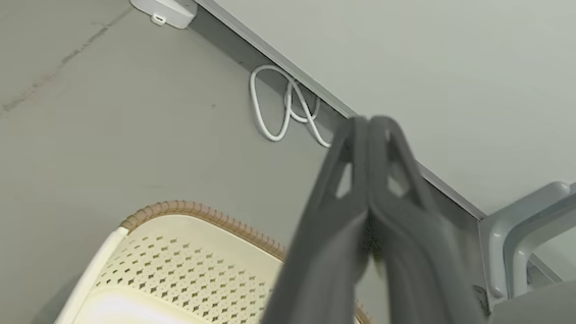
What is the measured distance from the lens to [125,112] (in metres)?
0.67

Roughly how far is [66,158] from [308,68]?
36.1 cm

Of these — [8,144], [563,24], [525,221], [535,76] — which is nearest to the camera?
[8,144]

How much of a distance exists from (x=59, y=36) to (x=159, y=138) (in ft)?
0.57

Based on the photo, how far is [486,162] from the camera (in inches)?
33.15

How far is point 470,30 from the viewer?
0.67m

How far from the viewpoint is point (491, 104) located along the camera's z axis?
751 millimetres

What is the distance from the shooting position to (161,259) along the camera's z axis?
1.698 feet

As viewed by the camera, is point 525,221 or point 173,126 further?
point 525,221

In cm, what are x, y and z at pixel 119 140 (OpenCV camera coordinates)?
(-19.9, -2.9, 64.8)

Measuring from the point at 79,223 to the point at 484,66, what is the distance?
22.19 inches

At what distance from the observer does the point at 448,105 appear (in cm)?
77.5

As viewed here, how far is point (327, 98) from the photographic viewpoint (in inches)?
32.34

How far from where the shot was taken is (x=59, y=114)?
0.62m

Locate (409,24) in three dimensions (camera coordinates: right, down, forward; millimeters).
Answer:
(175, -198, 691)

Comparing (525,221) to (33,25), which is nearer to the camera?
(33,25)

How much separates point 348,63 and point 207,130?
0.762 feet

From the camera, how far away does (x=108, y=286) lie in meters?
0.53

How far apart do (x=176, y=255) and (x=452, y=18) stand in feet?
1.53

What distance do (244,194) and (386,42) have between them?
30.0cm

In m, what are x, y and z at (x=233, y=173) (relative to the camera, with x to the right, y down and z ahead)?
(-0.071, 0.014, 0.726)

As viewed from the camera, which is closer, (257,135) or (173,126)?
(173,126)

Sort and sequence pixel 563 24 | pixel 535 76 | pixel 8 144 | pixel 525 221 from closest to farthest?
pixel 8 144, pixel 563 24, pixel 535 76, pixel 525 221
